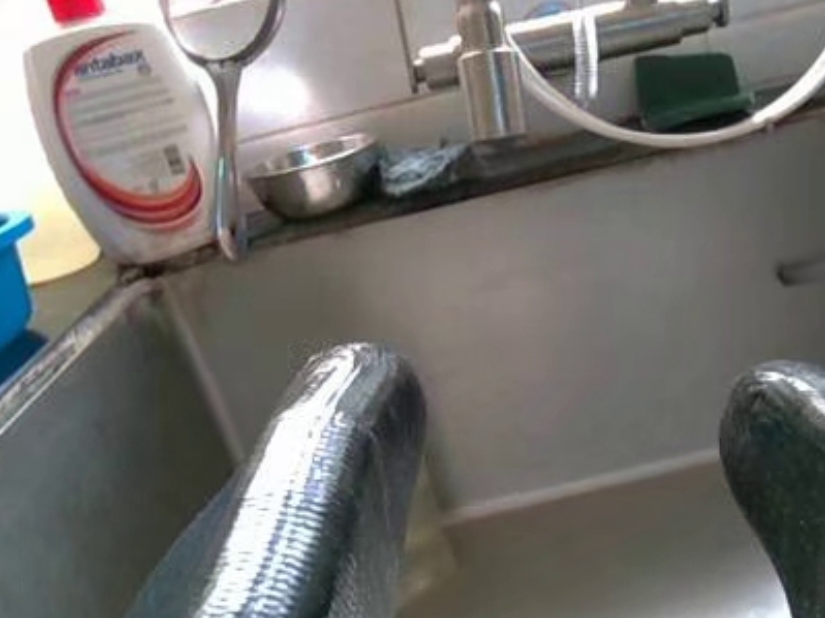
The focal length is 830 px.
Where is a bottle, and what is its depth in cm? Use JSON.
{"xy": [120, 116], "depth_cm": 46.7}
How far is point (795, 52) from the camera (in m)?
0.545
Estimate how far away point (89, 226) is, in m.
0.490
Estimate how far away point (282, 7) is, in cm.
48.5
